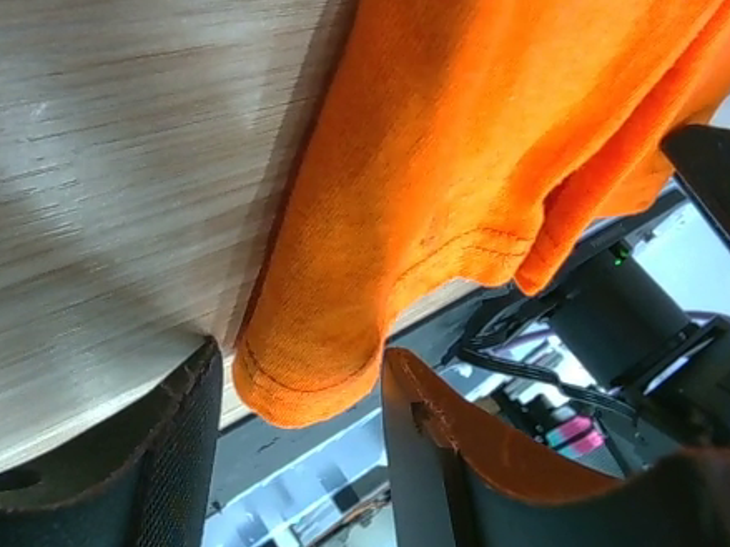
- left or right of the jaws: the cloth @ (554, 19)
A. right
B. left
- A.
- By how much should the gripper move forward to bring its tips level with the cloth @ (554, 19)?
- 19 mm
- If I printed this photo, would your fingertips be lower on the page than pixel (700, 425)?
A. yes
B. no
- B.
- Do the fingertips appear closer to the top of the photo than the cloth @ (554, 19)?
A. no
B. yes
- A.
